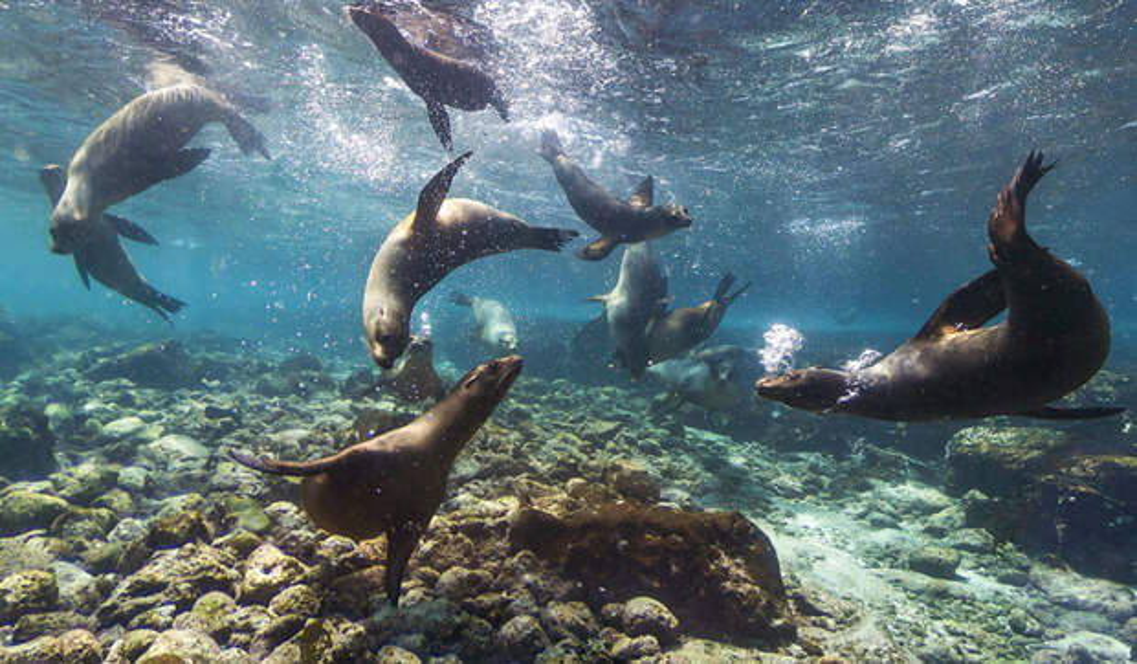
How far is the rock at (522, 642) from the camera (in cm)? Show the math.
Edges: (495, 639), (549, 639)
True size ≈ 30.2 cm
Size in pixels = 549 − 495 = 54 px
Focal length ≈ 520 px
Distance = focal length × true size / size in pixels = 520 × 30.2 / 54 = 290.8 cm
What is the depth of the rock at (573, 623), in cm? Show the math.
Edges: (541, 620), (597, 621)
True size ≈ 34.1 cm
Size in pixels = √((597 − 541)² + (621 − 620)²) = 56 px
Distance = focal length × true size / size in pixels = 520 × 34.1 / 56 = 316.6 cm
